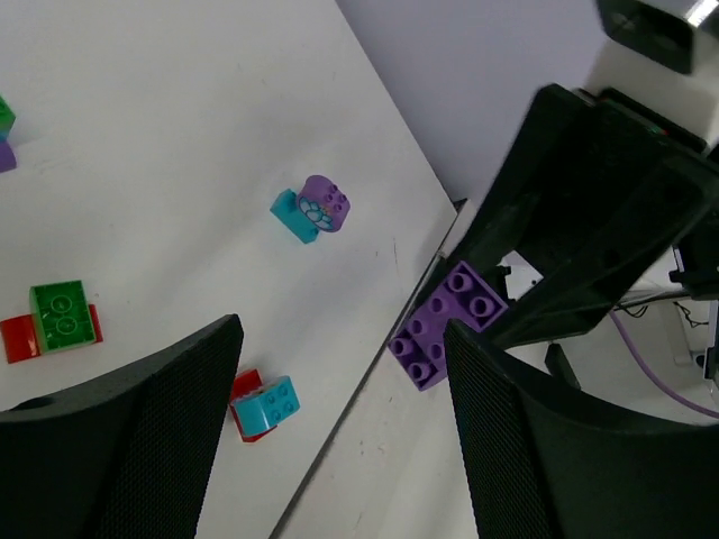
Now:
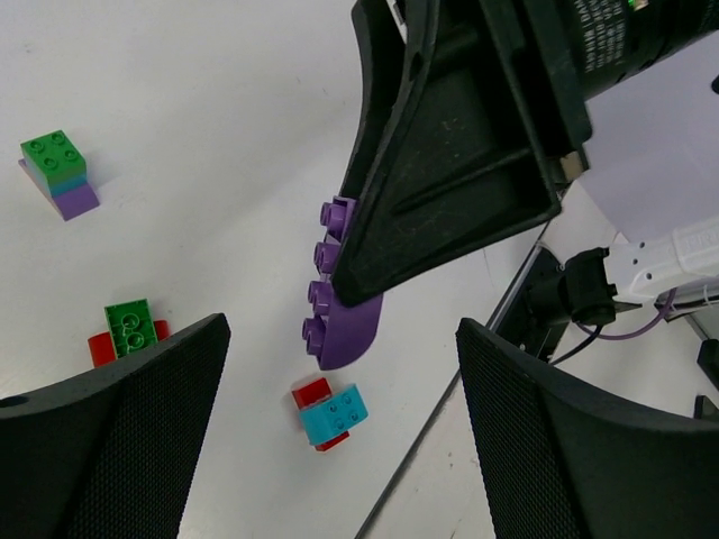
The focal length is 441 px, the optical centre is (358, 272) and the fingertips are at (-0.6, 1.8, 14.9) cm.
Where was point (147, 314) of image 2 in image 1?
[82, 298]
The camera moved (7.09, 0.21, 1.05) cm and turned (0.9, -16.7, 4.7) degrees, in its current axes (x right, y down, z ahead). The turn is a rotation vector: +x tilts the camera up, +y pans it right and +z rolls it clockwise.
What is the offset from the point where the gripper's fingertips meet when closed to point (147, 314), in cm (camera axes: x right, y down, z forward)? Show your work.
Same point in image 1: (82, 298)
Lens distortion: small
With the camera's turn undone = (82, 298) rotated by (-0.9, 16.7, -4.7) degrees = (239, 316)
Disparity in x = 239 − 147 = 92 px
Pixels from centre = 239 − 358 = -119 px
Depth = (focal length × move right − pixels from centre × move ahead) / disparity = (441 × 7.09 − (-119) × 1.05) / 92 = (3126.69 − (-124.95)) / 92 = 3251.64 / 92 = 35.3 cm
Right of the camera = (x − centre x) × depth / focal length = (147 − 358) × 35.3 / 441 = -16.9 cm
Down from the camera = (y − centre y) × depth / focal length = (314 − 272) × 35.3 / 441 = 3.4 cm
Offset = (right, down, depth) − fingertips = (-16.9, 3.4, 35.3) − (-0.6, 1.8, 14.9) = (-16.3, 1.6, 20.4) cm
Between the fingers? no
